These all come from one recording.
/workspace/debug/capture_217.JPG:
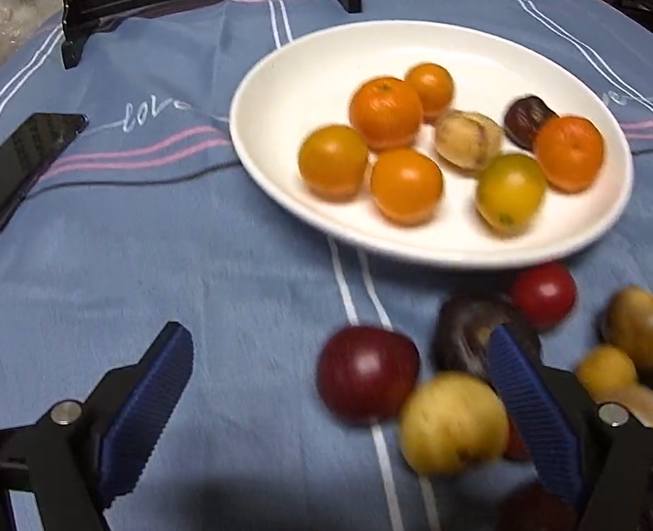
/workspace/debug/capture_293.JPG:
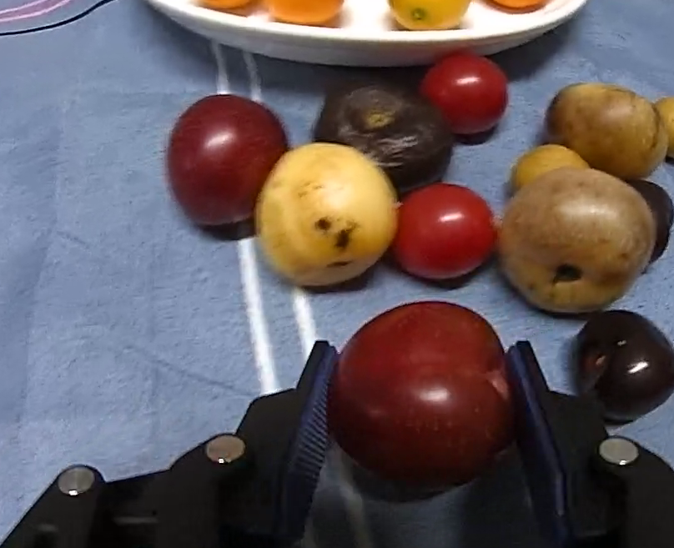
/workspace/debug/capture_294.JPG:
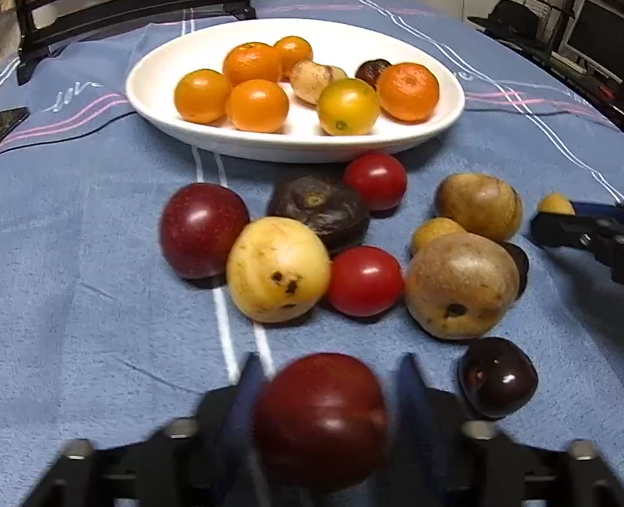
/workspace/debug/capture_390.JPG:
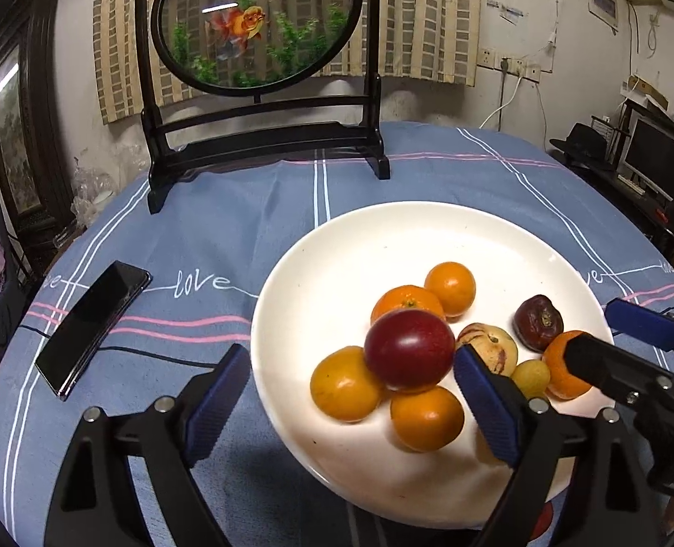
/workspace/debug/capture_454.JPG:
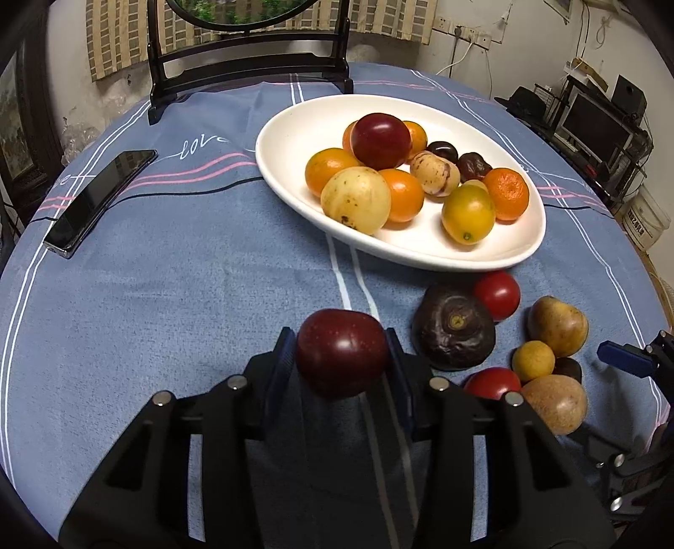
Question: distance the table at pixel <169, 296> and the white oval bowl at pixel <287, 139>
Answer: 162 mm

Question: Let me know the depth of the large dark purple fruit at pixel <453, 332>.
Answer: 111 mm

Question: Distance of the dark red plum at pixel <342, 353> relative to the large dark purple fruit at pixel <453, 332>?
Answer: 57 mm

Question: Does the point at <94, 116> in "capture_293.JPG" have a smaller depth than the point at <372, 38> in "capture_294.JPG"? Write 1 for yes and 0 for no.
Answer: 1

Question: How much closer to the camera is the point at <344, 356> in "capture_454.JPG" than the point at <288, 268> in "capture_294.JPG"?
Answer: 25 mm

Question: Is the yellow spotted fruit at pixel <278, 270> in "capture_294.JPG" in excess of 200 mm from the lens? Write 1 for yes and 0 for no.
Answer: 0

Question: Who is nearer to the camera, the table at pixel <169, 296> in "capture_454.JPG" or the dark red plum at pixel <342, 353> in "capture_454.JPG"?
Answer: The dark red plum

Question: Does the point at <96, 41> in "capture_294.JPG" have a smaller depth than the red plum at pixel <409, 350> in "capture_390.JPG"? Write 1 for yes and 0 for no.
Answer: 0

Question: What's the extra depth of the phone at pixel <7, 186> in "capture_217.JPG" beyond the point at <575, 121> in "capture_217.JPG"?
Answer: 35 mm

